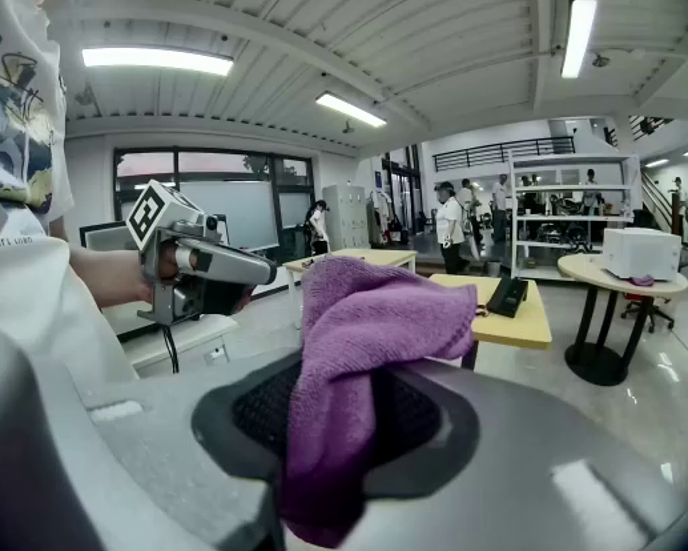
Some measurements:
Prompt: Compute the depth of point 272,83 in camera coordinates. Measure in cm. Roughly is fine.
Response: 162 cm.

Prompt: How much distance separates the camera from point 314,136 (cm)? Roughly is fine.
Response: 334 cm.

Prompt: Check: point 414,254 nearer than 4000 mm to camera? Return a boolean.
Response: True

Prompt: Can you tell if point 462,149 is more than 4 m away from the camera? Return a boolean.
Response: True

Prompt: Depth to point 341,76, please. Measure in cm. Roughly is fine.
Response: 152 cm.

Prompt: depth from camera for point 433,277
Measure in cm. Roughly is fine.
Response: 120 cm.

